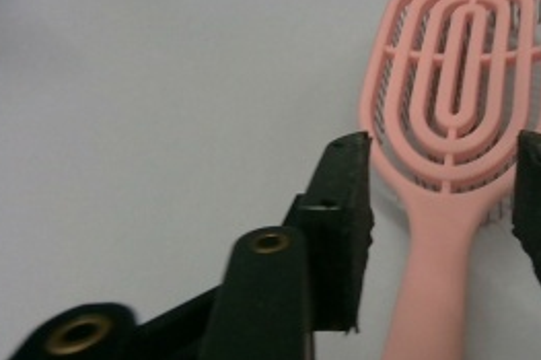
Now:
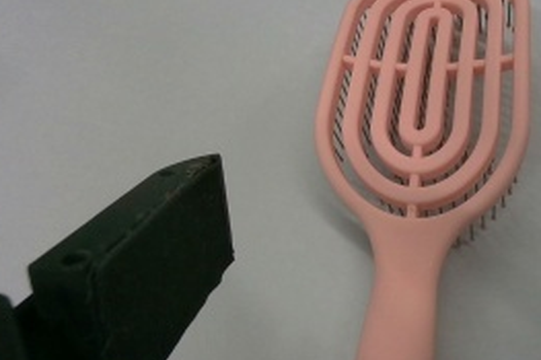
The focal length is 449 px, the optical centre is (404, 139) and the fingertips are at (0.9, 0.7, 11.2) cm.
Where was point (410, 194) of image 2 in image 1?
[444, 172]
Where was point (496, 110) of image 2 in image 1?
[526, 98]
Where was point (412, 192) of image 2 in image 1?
[446, 170]
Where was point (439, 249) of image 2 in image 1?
[470, 223]
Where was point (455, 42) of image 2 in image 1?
[489, 35]
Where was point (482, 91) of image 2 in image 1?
[513, 81]
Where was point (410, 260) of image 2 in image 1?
[443, 233]
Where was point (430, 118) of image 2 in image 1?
[464, 104]
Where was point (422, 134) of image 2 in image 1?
[457, 118]
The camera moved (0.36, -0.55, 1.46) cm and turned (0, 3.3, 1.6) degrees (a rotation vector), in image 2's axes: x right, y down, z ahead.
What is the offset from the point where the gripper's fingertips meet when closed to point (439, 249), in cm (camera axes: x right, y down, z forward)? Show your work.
Same point in image 1: (470, 223)
Lens distortion: small
Corrected for the turn = (470, 223) rotated by (0, -3.3, -1.6) degrees = (446, 221)
Disparity in y = 221 - 249 = -28 px
Pixels from centre = 221 - 139 = 82 px
Depth = (focal length * move down - pixels from centre * move ahead) / disparity = (449 * (-0.55) - 82 * 1.46) / (-28) = (-246.95 - 119.72) / (-28) = -366.67 / (-28) = 13.1 cm
Right of the camera = (x - centre x) * depth / focal length = (439 - 404) * 13.1 / 449 = 1.0 cm
Down from the camera = (y - centre y) * depth / focal length = (249 - 139) * 13.1 / 449 = 3.2 cm
Offset = (right, down, depth) - fingertips = (1.0, 3.2, 13.1) - (0.9, 0.7, 11.2) = (0.1, 2.5, 1.9) cm
Between the fingers? no
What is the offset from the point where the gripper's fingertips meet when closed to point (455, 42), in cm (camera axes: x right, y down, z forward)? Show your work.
Same point in image 1: (489, 35)
Lens distortion: small
Corrected for the turn = (489, 35) rotated by (0, -3.3, -1.6) degrees = (460, 34)
Disparity in y = 34 - 42 = -8 px, too small to triangulate
Depth ~ 16.7 cm
Right of the camera = (x - centre x) * depth / focal length = (455 - 404) * 16.7 / 449 = 1.9 cm
Down from the camera = (y - centre y) * depth / focal length = (42 - 139) * 16.7 / 449 = -3.6 cm
Offset = (right, down, depth) - fingertips = (1.9, -3.6, 16.7) - (0.9, 0.7, 11.2) = (1.0, -4.3, 5.5) cm
Between the fingers? no
